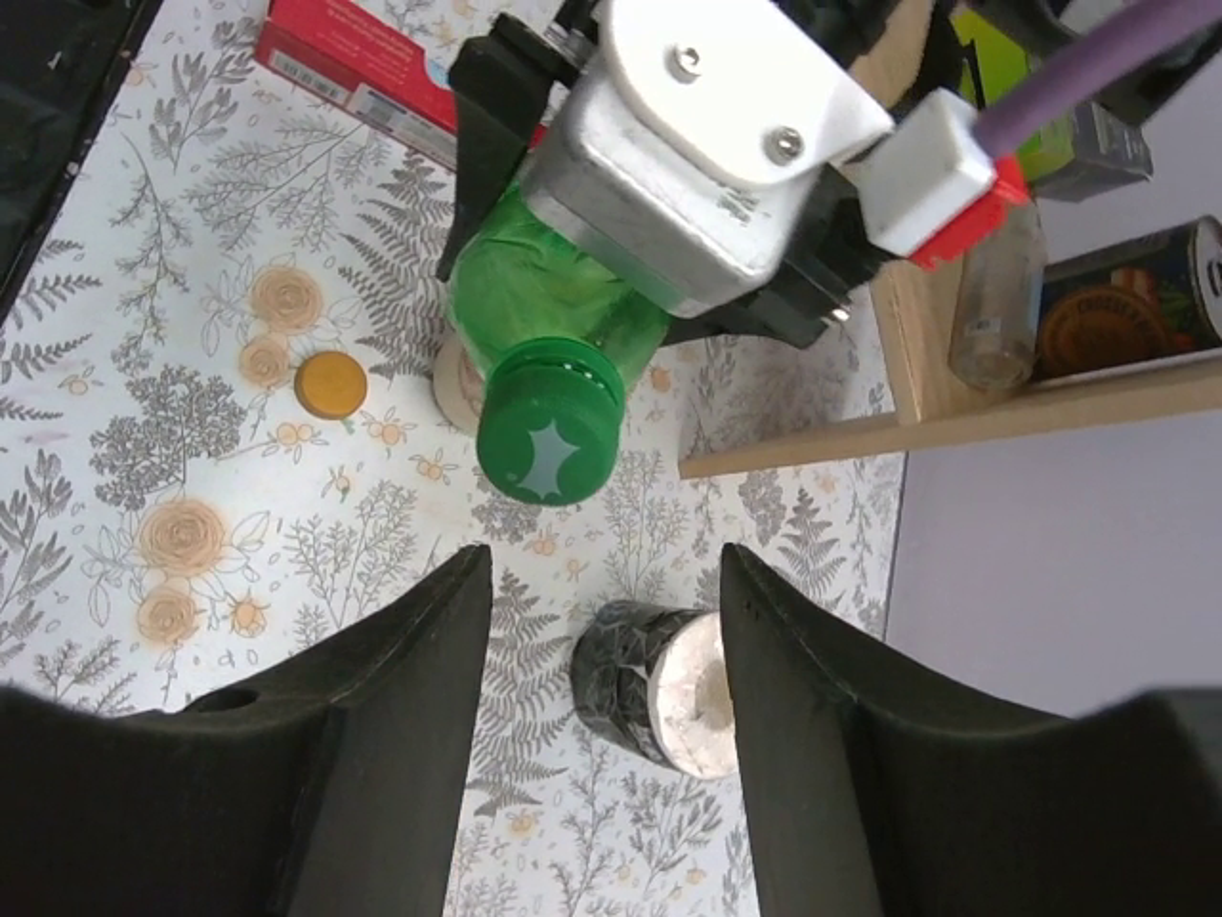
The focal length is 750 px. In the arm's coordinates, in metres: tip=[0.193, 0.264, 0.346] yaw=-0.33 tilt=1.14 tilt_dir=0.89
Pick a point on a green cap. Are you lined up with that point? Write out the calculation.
Green cap: pixel (548, 425)
Spot straight below the gripper: (261, 573)
Gap right in the picture ≈ -0.011 m (measured parallel to the ground, though from here the point appears right of the landing spot)
Gap up in the picture ≈ 0.027 m
Picture right, in the arm's axes = (cos(yaw), sin(yaw)) = (cos(-0.33), sin(-0.33)) = (0.946, -0.324)
Picture up, in the arm's axes = (-sin(yaw), cos(yaw)) = (0.324, 0.946)
Move = gap right × picture right + gap up × picture up = -0.011 × (0.946, -0.324) + 0.027 × (0.324, 0.946) = (-0.002, 0.029) m
New position = tip + move = (0.193, 0.264) + (-0.002, 0.029) = (0.191, 0.293) m
Distance to move = √((-0.002)² + 0.029²) = 0.029 m
Lined up (within 0.02 m)? 0.029 ≥ 0.02, so no
